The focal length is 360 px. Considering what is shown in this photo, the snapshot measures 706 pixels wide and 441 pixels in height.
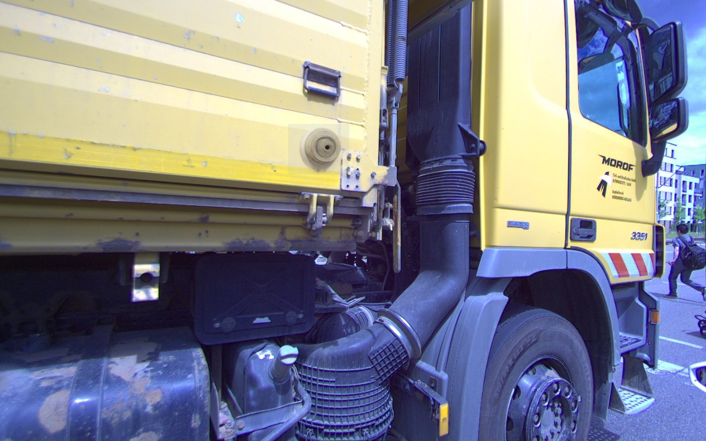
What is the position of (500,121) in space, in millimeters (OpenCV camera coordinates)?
(582, -395, 1458)

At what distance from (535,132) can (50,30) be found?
1719 millimetres

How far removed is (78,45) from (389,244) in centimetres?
170

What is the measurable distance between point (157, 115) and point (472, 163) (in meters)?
1.24

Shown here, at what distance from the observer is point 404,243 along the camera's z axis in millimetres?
2110

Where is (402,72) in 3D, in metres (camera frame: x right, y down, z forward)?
(0.15, -0.47, 1.17)

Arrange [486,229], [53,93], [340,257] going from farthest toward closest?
1. [340,257]
2. [486,229]
3. [53,93]

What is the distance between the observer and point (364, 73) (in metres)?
1.26

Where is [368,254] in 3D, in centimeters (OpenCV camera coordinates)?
(9, 22, 266)

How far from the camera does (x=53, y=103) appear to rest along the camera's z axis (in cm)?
103

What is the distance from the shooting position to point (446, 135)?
68.0 inches

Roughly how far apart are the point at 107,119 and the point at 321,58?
0.70 metres

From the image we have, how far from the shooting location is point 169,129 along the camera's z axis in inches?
48.8

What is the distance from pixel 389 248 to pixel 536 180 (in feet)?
3.09

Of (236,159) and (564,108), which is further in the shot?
(564,108)

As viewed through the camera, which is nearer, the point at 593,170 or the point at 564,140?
the point at 564,140

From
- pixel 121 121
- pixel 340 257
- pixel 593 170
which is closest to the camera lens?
pixel 121 121

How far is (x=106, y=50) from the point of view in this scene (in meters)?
1.09

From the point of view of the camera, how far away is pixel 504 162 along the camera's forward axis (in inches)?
56.4

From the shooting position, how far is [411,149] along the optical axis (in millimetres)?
1831

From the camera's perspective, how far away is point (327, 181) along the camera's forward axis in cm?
153

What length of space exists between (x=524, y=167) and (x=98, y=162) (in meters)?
1.61

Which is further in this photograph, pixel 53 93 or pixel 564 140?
pixel 564 140
